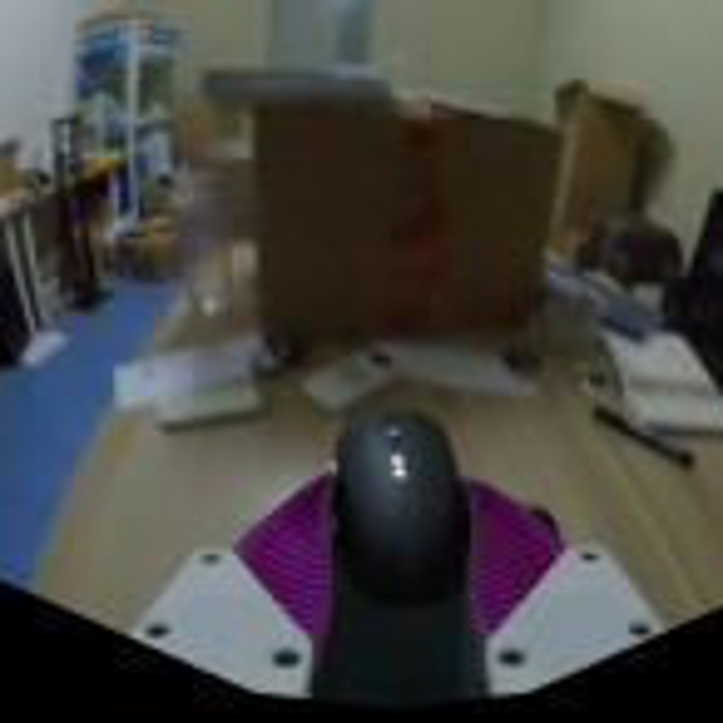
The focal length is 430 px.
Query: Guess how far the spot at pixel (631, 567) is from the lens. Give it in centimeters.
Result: 29
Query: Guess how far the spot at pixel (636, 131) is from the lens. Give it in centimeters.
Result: 166
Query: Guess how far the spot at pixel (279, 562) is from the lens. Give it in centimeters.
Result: 10
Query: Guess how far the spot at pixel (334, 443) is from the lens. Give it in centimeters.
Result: 44
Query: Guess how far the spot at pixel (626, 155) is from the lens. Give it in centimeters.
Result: 174
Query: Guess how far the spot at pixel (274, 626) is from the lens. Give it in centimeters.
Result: 8
